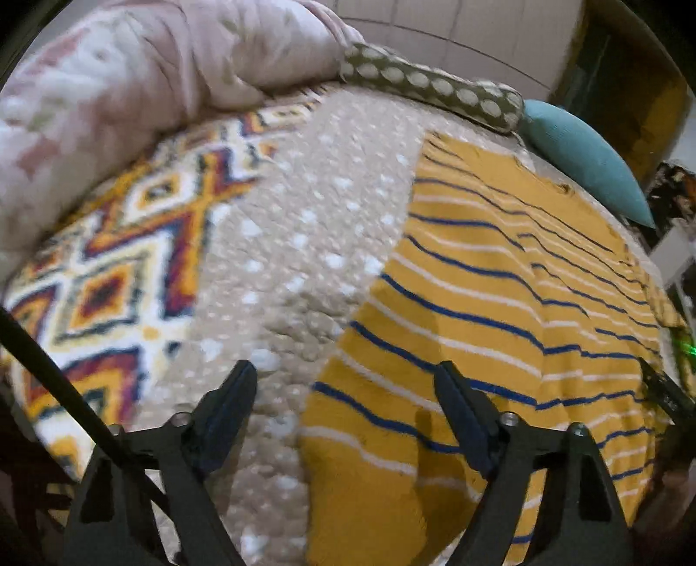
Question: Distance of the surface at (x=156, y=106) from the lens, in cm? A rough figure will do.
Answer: Estimated at 21cm.

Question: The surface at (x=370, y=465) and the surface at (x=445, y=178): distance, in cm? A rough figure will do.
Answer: roughly 23cm

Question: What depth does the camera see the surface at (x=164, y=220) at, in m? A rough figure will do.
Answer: I'd estimate 0.19m.

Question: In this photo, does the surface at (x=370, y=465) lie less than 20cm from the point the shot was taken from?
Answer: Yes

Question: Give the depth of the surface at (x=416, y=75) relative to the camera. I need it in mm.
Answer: Around 393mm.

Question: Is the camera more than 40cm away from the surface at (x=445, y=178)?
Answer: No

